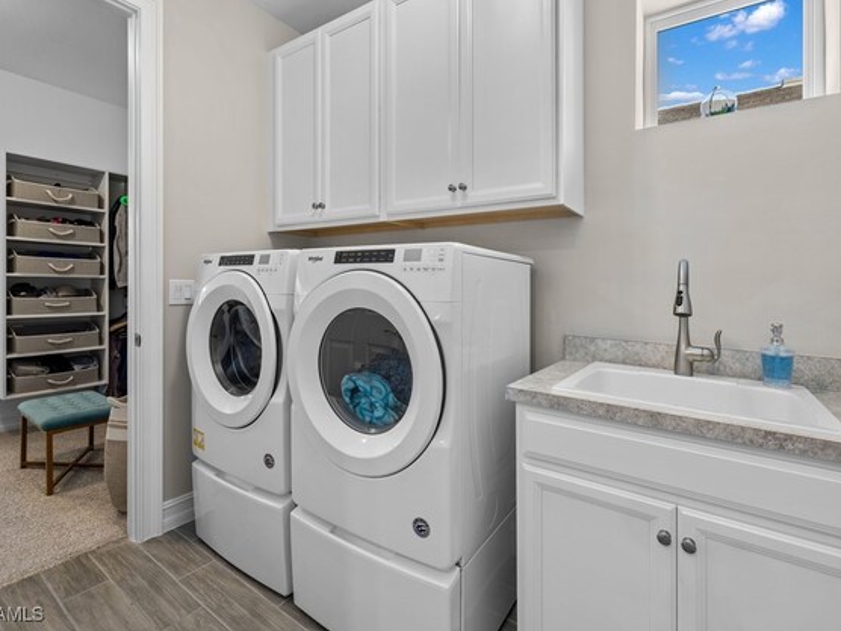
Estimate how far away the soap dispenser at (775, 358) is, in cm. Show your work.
Endpoints: (777, 322), (777, 386)
Actual span ≈ 19.0 cm
Span in pixels = 386 − 322 = 64 px
Focal length ≈ 440 px
Distance = focal length × actual span / span in pixels = 440 × 19.0 / 64 = 130.6 cm
